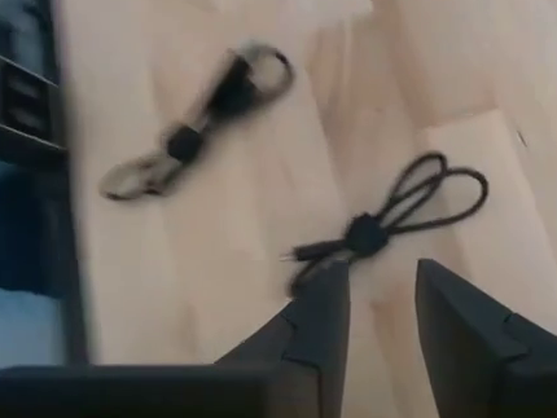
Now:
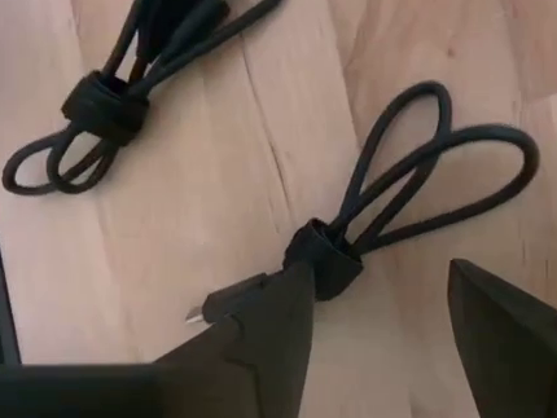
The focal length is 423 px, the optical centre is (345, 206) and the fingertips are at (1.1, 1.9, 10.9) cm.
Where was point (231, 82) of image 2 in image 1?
[258, 132]
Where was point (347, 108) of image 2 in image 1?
[326, 145]
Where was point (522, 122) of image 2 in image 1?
[416, 144]
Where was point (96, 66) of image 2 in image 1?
[175, 120]
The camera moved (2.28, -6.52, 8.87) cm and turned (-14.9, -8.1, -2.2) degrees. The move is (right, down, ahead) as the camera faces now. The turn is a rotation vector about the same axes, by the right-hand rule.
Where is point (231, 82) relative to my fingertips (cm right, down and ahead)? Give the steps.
Match in image 1: (258, 132)
Lens distortion: small
Without the rotation = (258, 132) rotated by (14.9, 8.1, 2.2) degrees = (320, 10)
Shift in x = 320 - 231 = 89 px
Pixels from centre = 320 - 345 = -25 px
Depth = (focal length · move right - pixels from centre · move ahead) / shift = (423 · 2.28 - (-25) · 8.87) / 89 = (964.44 - (-221.75)) / 89 = 1186.19 / 89 = 13.3 cm
Right of the camera = (x - centre x) · depth / focal length = (231 - 345) · 13.3 / 423 = -3.6 cm
Down from the camera = (y - centre y) · depth / focal length = (82 - 206) · 13.3 / 423 = -3.9 cm
Offset = (right, down, depth) - fingertips = (-3.6, -3.9, 13.3) - (1.1, 1.9, 10.9) = (-4.7, -5.8, 2.4) cm
Between the fingers? no
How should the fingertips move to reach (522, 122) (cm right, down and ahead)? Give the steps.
Match in image 1: (416, 144)
Lens distortion: small
Without the rotation = (416, 144) rotated by (14.9, 8.1, 2.2) degrees = (493, 24)
Shift in y = 24 - 122 = -98 px
Pixels from centre = 24 - 206 = -182 px
Depth = (focal length · move down - pixels from centre · move ahead) / shift = (423 · (-6.52) - (-182) · 8.87) / (-98) = (-2757.96 - (-1614.34)) / (-98) = -1143.62 / (-98) = 11.7 cm
Right of the camera = (x - centre x) · depth / focal length = (522 - 345) · 11.7 / 423 = 4.9 cm
Down from the camera = (y - centre y) · depth / focal length = (122 - 206) · 11.7 / 423 = -2.3 cm
Offset = (right, down, depth) - fingertips = (4.9, -2.3, 11.7) - (1.1, 1.9, 10.9) = (3.8, -4.2, 0.8) cm
Between the fingers? no
